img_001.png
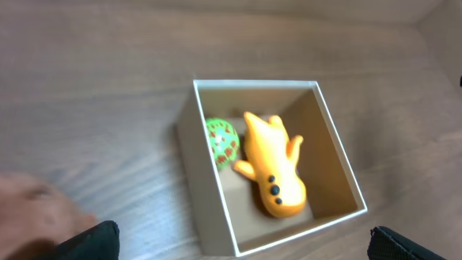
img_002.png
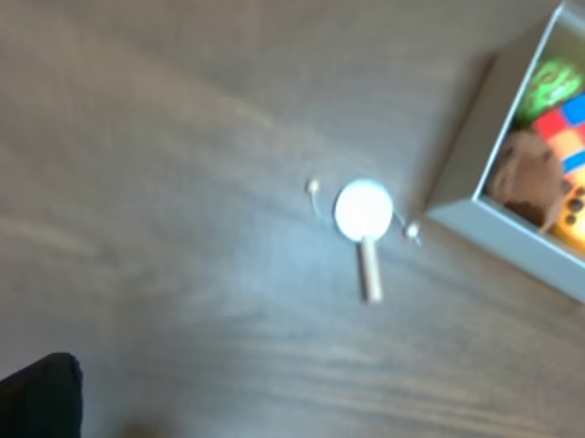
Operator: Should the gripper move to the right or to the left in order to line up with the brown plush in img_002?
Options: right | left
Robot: right
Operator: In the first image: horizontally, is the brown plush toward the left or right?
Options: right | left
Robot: left
